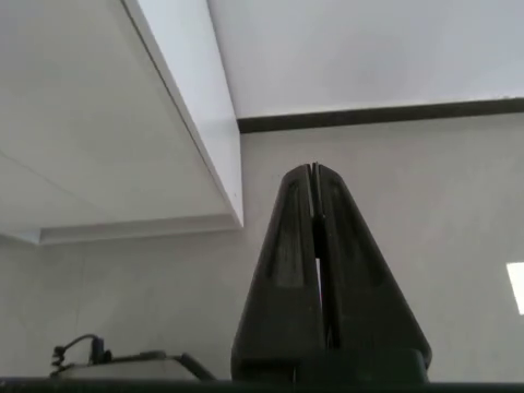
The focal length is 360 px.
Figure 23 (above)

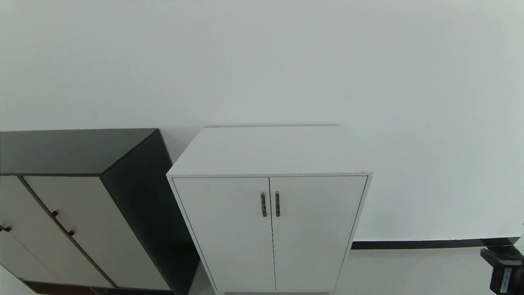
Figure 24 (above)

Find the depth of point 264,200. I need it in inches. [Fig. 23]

36.9

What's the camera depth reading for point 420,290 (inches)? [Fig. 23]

32.9

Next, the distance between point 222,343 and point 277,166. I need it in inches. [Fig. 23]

18.1

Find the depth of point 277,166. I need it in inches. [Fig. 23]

37.5

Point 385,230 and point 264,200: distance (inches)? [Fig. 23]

12.6

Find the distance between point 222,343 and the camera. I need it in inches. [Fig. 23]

33.4

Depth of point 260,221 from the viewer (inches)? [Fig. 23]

36.1

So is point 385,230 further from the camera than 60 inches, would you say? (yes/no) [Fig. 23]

No

